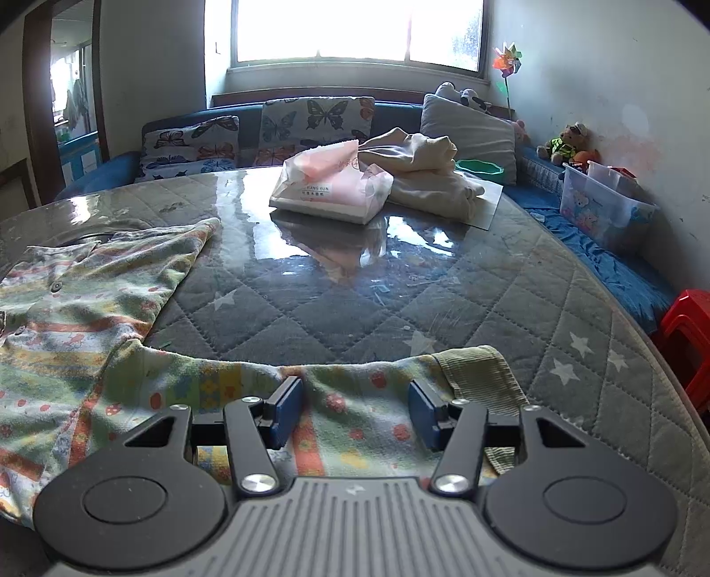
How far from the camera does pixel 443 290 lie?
0.250m

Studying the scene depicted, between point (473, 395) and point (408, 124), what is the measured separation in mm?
1883

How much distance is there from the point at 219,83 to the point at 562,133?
7.293ft

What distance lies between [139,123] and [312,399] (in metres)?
2.290

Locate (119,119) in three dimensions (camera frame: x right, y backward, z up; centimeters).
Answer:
(-155.1, -147.4, 123.6)

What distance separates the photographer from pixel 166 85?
4.712 ft

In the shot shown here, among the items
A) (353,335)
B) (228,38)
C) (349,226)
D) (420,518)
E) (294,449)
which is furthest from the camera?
(228,38)

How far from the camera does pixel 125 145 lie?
158.7cm

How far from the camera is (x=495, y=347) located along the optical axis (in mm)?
202

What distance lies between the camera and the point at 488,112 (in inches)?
66.95

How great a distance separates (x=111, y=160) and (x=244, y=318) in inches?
77.48

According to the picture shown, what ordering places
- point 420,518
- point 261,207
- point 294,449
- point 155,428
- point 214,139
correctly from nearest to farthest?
point 420,518
point 155,428
point 294,449
point 261,207
point 214,139

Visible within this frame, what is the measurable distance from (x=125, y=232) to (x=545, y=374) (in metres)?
0.457

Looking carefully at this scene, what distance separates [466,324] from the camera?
22.0 centimetres

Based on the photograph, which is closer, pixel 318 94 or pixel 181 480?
pixel 181 480

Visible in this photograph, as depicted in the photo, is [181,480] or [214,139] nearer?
[181,480]

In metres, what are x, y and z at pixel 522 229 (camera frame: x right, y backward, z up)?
(0.206, -0.361, 0.096)

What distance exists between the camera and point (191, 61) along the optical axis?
4.542ft

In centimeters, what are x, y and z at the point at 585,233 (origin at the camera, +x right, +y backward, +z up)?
(98.9, -113.5, 31.6)

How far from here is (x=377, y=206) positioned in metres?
0.338

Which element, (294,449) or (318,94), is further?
(318,94)

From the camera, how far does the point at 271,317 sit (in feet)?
0.714

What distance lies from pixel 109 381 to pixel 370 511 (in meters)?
0.180
